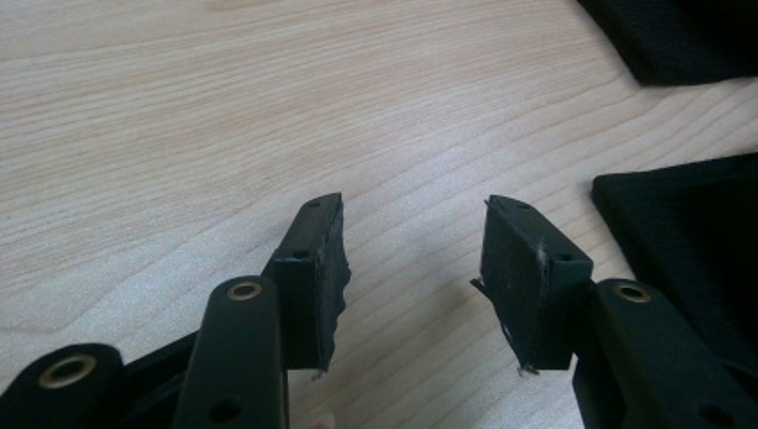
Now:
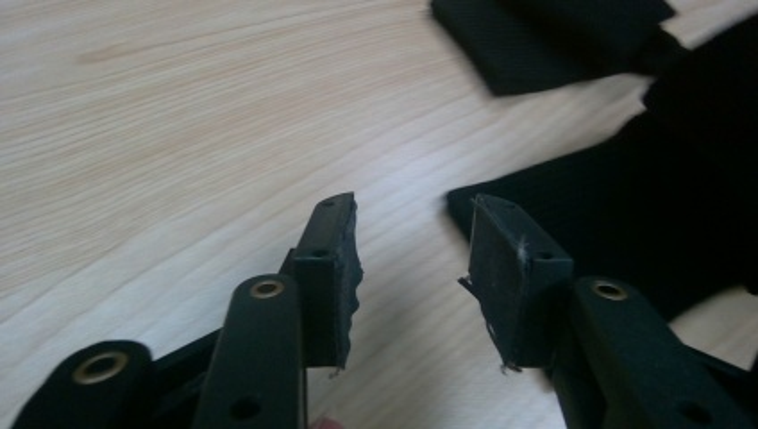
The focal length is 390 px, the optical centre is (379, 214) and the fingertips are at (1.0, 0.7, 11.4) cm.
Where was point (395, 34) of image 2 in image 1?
[531, 9]
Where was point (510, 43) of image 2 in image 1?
[665, 27]
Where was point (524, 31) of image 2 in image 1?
[680, 15]
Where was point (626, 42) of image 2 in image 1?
out of view
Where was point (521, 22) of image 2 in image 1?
[676, 4]
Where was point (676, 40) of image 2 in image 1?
out of view
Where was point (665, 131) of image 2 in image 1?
out of view
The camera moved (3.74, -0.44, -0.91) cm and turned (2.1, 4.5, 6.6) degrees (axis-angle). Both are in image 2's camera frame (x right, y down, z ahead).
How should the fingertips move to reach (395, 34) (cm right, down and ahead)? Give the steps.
In image 1: (531, 9)
Lens distortion: small
Without the rotation = (531, 9) rotated by (-2.1, -4.5, -6.6) degrees = (472, 18)
Disparity in x = 472 - 395 = 77 px
Pixels from centre = 472 - 379 = 93 px
Depth = (focal length × move right - pixels from centre × move ahead) / disparity = (390 × 3.74 - 93 × (-0.91)) / 77 = (1458.6 - (-84.63)) / 77 = 1543.23 / 77 = 20.0 cm
Right of the camera = (x - centre x) × depth / focal length = (395 - 379) × 20.0 / 390 = 0.8 cm
Down from the camera = (y - centre y) × depth / focal length = (34 - 214) × 20.0 / 390 = -9.2 cm
Offset = (right, down, depth) - fingertips = (0.8, -9.2, 20.0) - (1.0, 0.7, 11.4) = (-0.2, -9.9, 8.6) cm
If I closed now, would that point be between the fingertips? no
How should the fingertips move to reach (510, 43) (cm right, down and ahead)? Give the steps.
In image 1: (665, 27)
Lens distortion: small
Without the rotation = (665, 27) rotated by (-2.1, -4.5, -6.6) degrees = (596, 25)
Disparity in x = 596 - 510 = 86 px
Pixels from centre = 596 - 379 = 217 px
Depth = (focal length × move right - pixels from centre × move ahead) / disparity = (390 × 3.74 - 217 × (-0.91)) / 86 = (1458.6 - (-197.47)) / 86 = 1656.07 / 86 = 19.3 cm
Right of the camera ≈ 6.6 cm
Down from the camera ≈ -8.6 cm
Offset = (right, down, depth) - fingertips = (6.6, -8.6, 19.3) - (1.0, 0.7, 11.4) = (5.6, -9.3, 7.9) cm
If I closed now, would that point be between the fingertips? no
